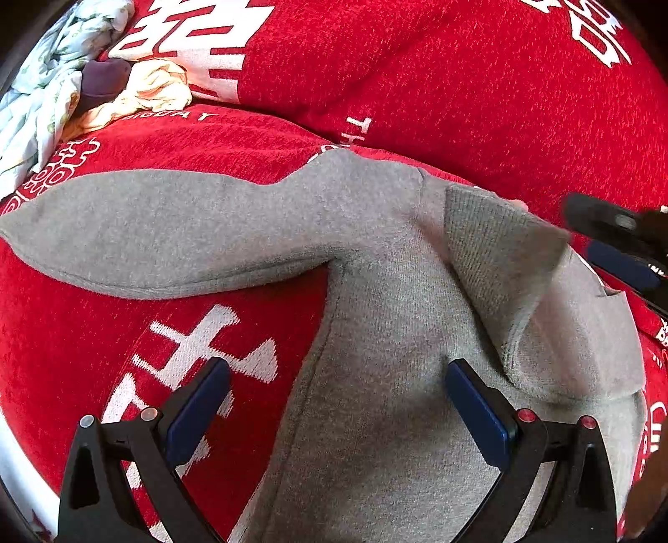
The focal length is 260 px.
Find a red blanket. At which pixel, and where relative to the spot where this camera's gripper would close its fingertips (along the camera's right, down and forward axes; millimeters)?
[459,84], offset (139, -260, 67)

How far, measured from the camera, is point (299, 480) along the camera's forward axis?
7.9 centimetres

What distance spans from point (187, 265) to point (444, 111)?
30.1 centimetres

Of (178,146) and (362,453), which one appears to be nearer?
(362,453)

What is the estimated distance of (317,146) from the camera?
0.29 metres

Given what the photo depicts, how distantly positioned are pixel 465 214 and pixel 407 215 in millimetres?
69

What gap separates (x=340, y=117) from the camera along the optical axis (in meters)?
0.29

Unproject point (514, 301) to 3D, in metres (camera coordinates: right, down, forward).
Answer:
(0.083, 0.008, 0.099)

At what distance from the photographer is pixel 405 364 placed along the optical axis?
0.375ft

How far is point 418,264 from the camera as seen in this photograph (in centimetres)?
15.3

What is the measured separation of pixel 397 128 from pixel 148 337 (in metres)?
0.33

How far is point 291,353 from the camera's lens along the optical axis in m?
0.12

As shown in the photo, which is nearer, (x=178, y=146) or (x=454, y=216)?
(x=454, y=216)

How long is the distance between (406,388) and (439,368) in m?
0.02

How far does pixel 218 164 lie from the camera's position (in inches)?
8.12

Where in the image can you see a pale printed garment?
[46,84]

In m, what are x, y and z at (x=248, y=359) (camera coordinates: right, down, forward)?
(-0.042, 0.036, 0.116)

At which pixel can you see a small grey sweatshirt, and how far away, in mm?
(376,301), 131 mm

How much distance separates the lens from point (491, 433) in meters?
0.06
